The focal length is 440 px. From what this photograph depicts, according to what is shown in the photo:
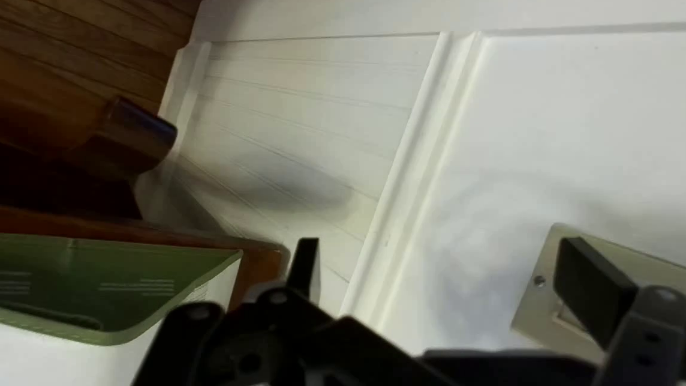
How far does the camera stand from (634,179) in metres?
0.263

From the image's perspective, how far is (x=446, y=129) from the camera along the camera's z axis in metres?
0.385

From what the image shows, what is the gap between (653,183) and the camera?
0.254 meters

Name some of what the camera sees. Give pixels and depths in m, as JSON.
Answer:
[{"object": "small screw", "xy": [539, 281], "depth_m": 0.250}]

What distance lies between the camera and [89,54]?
1.028 m

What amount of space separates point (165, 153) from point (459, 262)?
23.3 cm

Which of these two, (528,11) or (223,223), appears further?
(223,223)

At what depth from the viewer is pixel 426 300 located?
368 mm

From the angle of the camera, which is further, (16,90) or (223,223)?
(223,223)

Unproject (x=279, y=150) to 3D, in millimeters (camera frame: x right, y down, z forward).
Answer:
(-89, -59, 617)

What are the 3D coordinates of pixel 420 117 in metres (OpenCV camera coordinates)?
(0.072, -0.069, 0.405)

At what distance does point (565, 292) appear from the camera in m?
0.151

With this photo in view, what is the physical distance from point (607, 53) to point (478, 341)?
0.220 meters

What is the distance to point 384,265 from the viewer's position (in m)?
0.402

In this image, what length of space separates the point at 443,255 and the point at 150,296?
10.79 inches

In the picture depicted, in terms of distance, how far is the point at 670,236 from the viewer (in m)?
0.241

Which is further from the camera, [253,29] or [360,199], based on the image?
[253,29]

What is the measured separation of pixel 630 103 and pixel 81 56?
1103 millimetres
